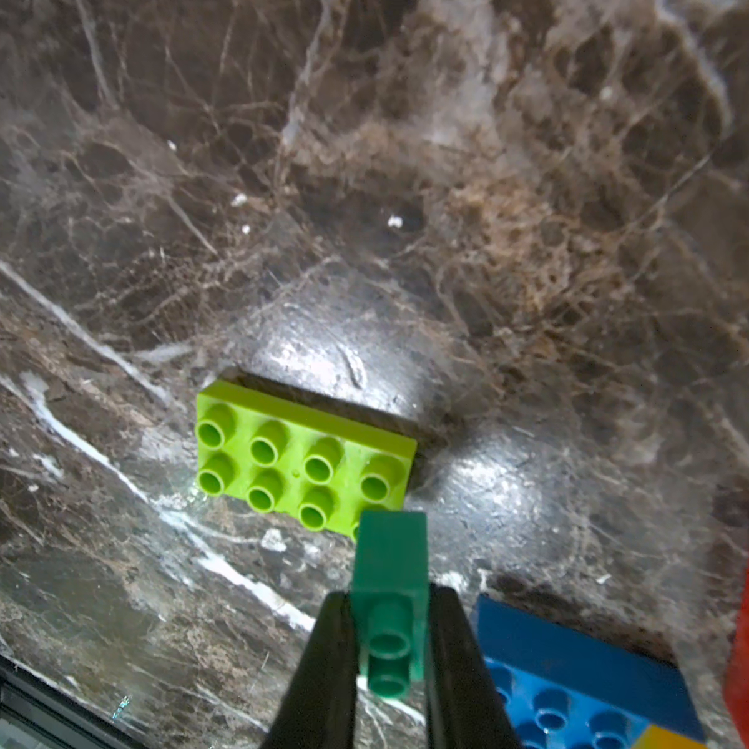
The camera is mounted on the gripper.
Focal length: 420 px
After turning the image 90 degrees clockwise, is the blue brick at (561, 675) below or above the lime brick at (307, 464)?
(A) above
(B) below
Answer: (B) below
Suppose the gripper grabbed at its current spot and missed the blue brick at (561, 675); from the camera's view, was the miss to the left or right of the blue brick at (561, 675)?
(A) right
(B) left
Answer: (B) left
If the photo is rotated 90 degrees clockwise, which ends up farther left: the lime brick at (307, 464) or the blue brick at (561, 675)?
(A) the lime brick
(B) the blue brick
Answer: (B) the blue brick
